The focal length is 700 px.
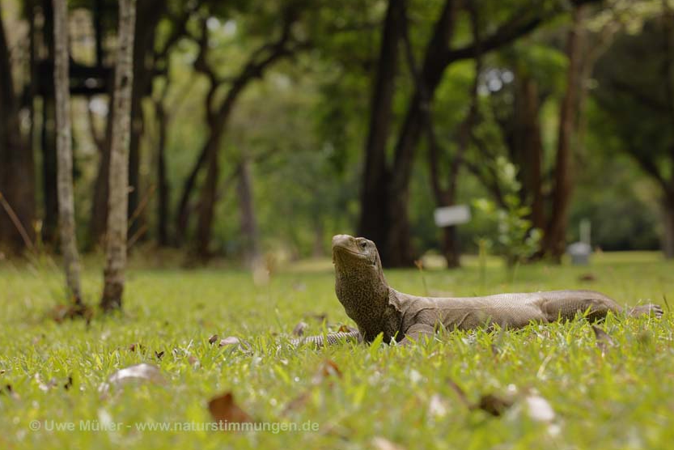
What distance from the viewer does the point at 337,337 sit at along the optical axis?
13.1ft

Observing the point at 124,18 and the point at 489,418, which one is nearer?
the point at 489,418

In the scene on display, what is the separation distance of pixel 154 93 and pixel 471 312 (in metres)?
26.1

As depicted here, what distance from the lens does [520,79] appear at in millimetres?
21819

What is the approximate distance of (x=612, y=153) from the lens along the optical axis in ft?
97.5

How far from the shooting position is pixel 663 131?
2713 centimetres

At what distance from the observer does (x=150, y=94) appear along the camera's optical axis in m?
21.8

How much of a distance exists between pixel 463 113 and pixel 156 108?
11103mm

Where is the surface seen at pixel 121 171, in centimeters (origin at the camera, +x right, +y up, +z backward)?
(-198, 49, -649)

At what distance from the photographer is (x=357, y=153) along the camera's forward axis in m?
26.5

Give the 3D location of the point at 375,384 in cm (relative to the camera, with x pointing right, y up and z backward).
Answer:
(14, -58, -258)

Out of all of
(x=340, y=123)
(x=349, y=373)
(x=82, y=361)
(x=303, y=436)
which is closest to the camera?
(x=303, y=436)

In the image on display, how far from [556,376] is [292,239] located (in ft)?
181

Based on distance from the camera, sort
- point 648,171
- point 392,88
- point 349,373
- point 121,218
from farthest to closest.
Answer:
point 648,171 → point 392,88 → point 121,218 → point 349,373

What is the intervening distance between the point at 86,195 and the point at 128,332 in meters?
24.6

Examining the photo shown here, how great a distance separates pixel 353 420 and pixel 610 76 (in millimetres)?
28890

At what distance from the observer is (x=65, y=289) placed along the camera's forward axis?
6731mm

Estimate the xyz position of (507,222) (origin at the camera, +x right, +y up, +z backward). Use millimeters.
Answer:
(2029, 34, -8353)

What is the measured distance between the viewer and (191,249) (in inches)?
777

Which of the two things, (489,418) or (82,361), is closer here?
(489,418)

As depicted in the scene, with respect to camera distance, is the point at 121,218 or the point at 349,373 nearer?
the point at 349,373

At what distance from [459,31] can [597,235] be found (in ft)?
128

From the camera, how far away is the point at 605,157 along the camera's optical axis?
1222 inches
